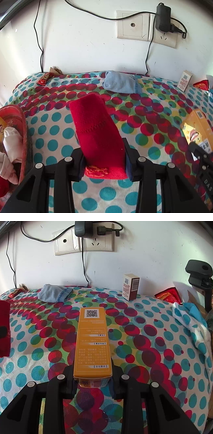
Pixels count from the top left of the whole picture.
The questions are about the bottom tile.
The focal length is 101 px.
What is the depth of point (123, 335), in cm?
16.3
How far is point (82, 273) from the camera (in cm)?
26.3
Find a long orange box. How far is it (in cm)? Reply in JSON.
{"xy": [92, 342], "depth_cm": 9.0}
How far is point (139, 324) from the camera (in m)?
0.177
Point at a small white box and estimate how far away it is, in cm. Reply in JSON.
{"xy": [131, 286], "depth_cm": 20.0}
